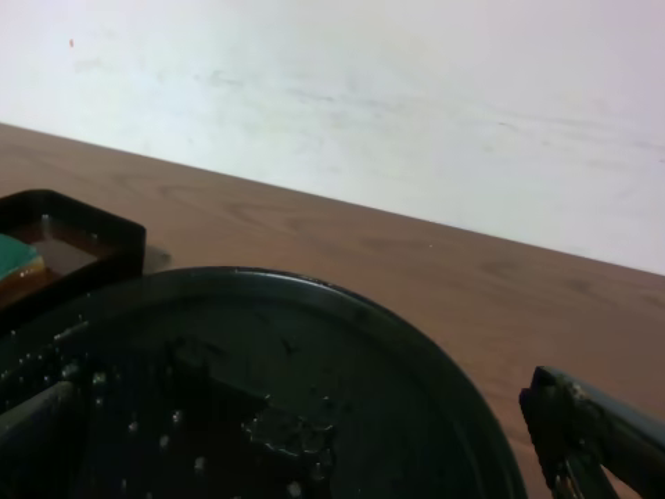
[request] I'd like to know how much farther the spot at <178, 142> is than the spot at <135, 276> from where the camera is. Report lengths in millimeters. Digits only.
[reply] 277
[request] When you look at this photo, can you tell me which of the two, the spot at <618, 262> or the spot at <474, 417>, is positioned farther away from the camera that took it?
[reply] spot at <618, 262>
[request] Camera-to-spot at <190, 455> range? Report lengths in millimeters. Digits only.
[reply] 263
[request] Could you check which is nearer to the camera, the spot at <599, 135> or the spot at <330, 175>?
[reply] spot at <599, 135>
[request] What's the as-the-crow-flies distance from the spot at <474, 417> to the spot at <618, 262>? Report lengths in millimeters. Digits only.
[reply] 376
[request] How far from the spot at <599, 135> is the spot at <135, 276>? Report lengths in millimeters. Digits only.
[reply] 512
